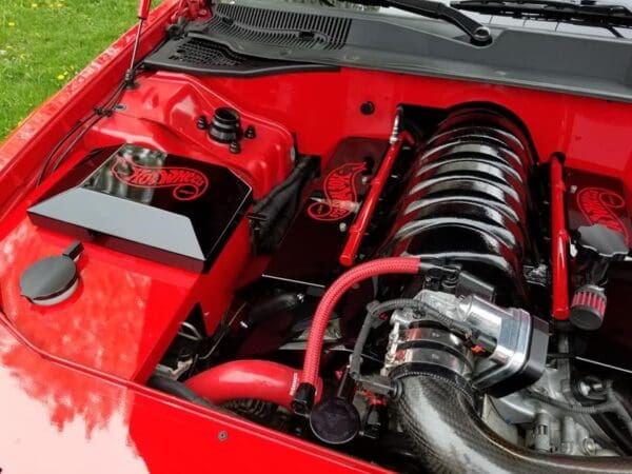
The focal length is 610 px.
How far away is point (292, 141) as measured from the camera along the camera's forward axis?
1.94 m

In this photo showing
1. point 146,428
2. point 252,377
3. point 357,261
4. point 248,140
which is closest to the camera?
point 146,428

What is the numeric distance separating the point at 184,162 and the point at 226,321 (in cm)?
41

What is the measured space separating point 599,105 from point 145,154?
1229mm

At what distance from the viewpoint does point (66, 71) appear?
3.96 meters

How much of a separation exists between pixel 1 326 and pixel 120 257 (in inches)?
10.5

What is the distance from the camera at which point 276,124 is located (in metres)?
1.93

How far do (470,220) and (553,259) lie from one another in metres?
0.25

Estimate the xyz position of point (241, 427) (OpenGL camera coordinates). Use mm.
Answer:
(-124, -317, -1023)

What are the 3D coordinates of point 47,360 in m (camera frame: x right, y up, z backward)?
(-0.49, -0.22, -1.12)

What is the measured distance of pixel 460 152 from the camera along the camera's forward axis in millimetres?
1527

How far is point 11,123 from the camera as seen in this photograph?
3.42 metres

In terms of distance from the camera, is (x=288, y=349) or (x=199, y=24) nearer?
(x=288, y=349)

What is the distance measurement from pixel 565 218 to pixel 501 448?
0.72 m

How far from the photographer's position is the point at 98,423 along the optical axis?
40.8 inches

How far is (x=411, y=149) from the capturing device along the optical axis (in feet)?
6.21

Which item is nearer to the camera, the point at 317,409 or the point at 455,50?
the point at 317,409

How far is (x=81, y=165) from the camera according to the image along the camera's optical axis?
1490 mm

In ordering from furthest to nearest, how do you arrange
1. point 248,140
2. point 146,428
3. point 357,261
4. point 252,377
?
point 248,140 > point 357,261 > point 252,377 > point 146,428

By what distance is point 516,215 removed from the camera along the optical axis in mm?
1369

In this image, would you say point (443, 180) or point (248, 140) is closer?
point (443, 180)

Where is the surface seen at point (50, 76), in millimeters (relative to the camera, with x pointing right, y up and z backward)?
(-1679, 1014, -3875)

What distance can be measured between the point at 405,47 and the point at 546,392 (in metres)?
1.02
